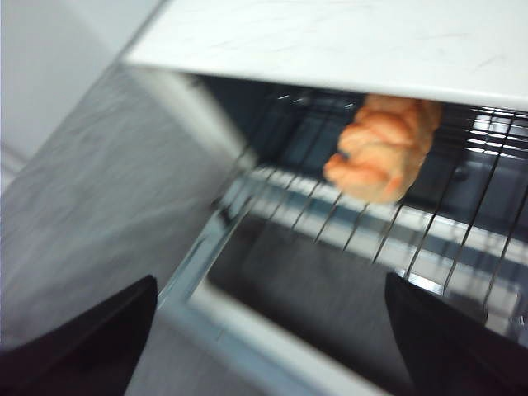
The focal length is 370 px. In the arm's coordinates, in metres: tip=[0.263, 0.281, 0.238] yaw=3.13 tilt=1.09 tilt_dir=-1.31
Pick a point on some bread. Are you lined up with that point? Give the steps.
Bread: at (384, 157)
Spot straight below the gripper: (400, 393)
Offset right in the picture ~ 0.038 m, after correcting for the viewing angle (in raw pixels, the point is left of the landing spot)
Offset up in the picture ~ 0.112 m
Picture right, in the arm's axes = (cos(yaw), sin(yaw)) = (cos(3.13), sin(3.13)) = (-1.000, 0.012)
Picture up, in the arm's axes = (-sin(yaw), cos(yaw)) = (-0.012, -1.000)
Move = offset right * picture right + offset up * picture up = 0.038 * (-1.000, 0.012) + 0.112 * (-0.012, -1.000) = (-0.039, -0.112) m
Target = tip + move = (0.263, 0.281) + (-0.039, -0.112) = (0.224, 0.169) m
Length of the move = sqrt((-0.039)**2 + (-0.112)**2) = 0.119 m
Lined up (within 0.02 m)? 0.119 >= 0.02, so no
